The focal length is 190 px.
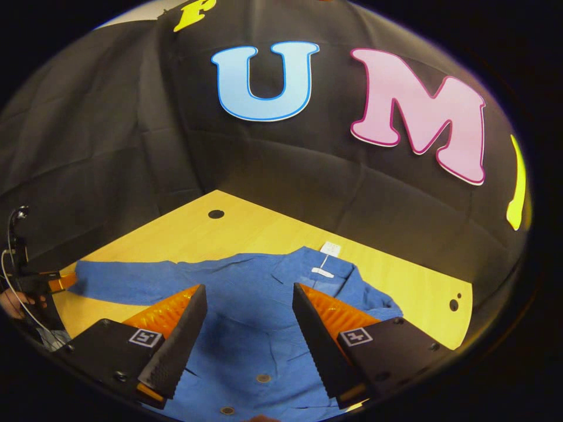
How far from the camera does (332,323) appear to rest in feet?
0.283

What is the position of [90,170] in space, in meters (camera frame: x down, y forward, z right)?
(-0.244, 0.528, -0.903)

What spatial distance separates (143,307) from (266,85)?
2.247 feet

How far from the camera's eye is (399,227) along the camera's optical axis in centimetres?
45.5

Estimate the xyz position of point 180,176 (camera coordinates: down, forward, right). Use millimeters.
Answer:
(-194, 796, -480)

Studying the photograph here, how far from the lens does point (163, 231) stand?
497 mm

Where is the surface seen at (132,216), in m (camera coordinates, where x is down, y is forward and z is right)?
(0.030, 0.791, -0.810)

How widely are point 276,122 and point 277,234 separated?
370 mm

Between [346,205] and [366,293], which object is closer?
[366,293]

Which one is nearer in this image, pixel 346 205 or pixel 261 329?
pixel 261 329

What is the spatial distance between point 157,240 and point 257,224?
0.319m

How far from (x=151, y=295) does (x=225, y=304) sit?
6.53 inches

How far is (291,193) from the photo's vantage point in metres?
0.590

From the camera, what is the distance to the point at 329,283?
0.394 meters

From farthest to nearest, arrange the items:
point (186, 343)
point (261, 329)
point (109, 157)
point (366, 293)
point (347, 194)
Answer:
point (109, 157)
point (347, 194)
point (366, 293)
point (261, 329)
point (186, 343)

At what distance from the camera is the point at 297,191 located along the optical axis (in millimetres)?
576

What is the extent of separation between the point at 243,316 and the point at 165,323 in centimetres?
27.1

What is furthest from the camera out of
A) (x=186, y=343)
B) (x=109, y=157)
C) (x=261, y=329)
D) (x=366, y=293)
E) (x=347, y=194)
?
(x=109, y=157)

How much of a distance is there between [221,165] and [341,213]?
472 millimetres

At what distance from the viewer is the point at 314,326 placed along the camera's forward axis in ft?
0.301

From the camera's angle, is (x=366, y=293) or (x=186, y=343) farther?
(x=366, y=293)

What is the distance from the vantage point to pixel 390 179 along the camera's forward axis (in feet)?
1.332

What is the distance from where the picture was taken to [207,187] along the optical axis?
0.787 metres
